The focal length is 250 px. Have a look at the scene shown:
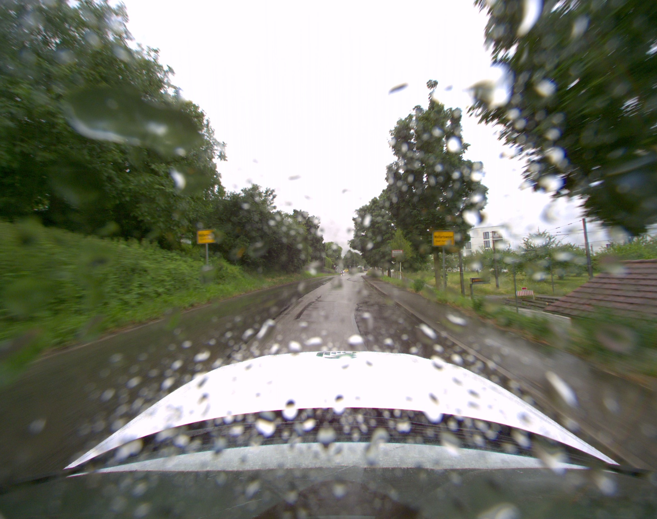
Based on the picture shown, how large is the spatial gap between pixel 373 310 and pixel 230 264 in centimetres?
1132

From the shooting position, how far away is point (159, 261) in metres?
9.34

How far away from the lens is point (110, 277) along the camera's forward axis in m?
6.27

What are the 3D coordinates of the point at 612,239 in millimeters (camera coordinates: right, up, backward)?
(4814, 321, -4239)

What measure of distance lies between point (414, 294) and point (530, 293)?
27.4 metres

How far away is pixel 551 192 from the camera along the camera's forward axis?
4.44 metres

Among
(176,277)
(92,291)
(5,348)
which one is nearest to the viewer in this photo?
(5,348)

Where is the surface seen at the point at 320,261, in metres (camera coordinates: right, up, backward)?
(-4.06, -1.16, -79.56)

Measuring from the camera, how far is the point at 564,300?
945 centimetres

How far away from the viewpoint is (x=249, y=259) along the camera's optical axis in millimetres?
19003

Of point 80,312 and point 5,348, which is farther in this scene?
point 80,312

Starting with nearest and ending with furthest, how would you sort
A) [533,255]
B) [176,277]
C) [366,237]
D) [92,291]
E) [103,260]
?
[92,291], [103,260], [176,277], [366,237], [533,255]

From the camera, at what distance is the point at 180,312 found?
25.3 feet

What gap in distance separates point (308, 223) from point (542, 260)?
39281 millimetres

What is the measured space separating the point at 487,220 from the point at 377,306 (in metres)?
5.90

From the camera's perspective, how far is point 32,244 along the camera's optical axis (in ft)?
16.2

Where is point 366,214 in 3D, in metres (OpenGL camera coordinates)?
(4.52, 5.73, -32.93)

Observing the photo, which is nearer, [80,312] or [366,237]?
[80,312]

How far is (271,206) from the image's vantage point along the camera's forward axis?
736 inches

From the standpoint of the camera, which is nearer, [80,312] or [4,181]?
[80,312]

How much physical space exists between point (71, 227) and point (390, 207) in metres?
17.0

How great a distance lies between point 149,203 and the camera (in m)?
12.4

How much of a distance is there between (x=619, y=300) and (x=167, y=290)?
14534 mm
